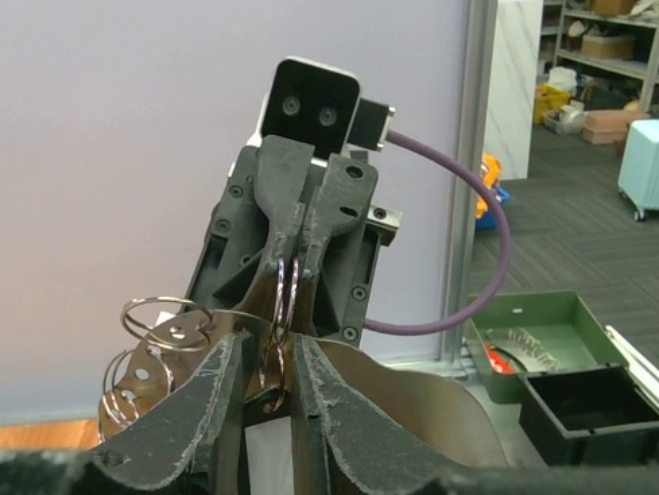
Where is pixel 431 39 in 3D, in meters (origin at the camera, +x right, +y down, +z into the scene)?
(0.124, -0.254, 0.744)

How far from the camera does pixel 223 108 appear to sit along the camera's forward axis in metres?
0.732

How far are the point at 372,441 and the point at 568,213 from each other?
3.742 metres

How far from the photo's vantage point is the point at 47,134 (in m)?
0.706

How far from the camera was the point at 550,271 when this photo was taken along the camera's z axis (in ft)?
9.576

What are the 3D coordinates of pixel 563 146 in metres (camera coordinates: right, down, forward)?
(1.818, -0.784, 4.791)

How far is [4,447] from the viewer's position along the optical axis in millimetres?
761

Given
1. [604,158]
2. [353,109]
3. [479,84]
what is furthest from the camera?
[604,158]

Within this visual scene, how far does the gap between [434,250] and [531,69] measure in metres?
3.356

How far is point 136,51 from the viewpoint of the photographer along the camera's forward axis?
68.7 centimetres

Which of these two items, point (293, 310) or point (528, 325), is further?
point (528, 325)

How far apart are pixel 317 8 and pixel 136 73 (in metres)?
0.230

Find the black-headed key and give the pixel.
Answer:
(268, 467)

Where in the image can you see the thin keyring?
[283, 314]

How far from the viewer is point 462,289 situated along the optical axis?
2.887 feet

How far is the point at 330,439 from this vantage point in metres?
0.084

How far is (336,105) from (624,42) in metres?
5.702

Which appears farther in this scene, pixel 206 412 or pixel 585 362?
pixel 585 362

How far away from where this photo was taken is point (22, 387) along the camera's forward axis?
848mm
